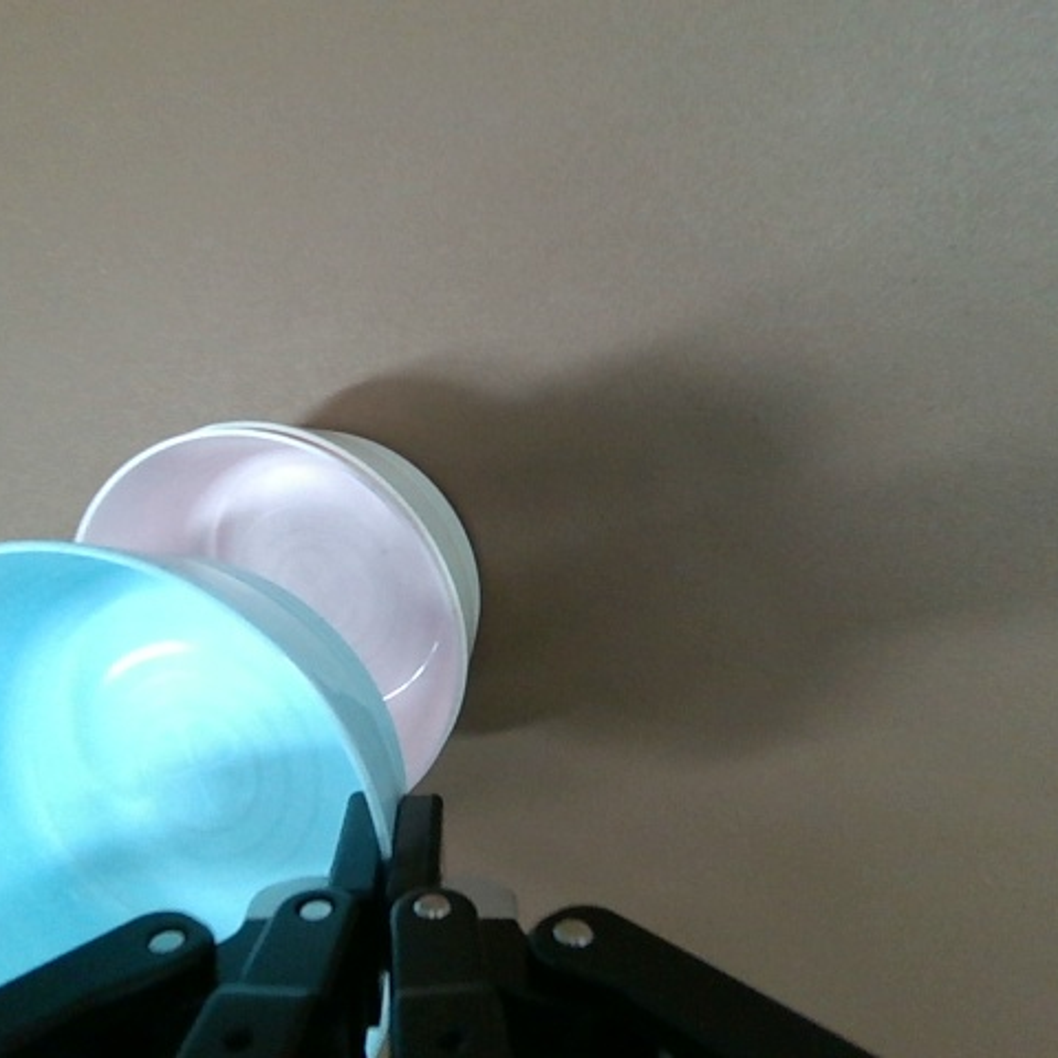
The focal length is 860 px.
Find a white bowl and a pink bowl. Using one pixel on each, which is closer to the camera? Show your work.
White bowl: at (437, 554), depth ≈ 22.9 cm
Pink bowl: at (296, 563), depth ≈ 25.6 cm
Comparison: 22.9 < 25.6
Closer: white bowl
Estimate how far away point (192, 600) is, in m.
0.178
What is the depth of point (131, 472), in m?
0.233
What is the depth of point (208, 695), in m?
0.183
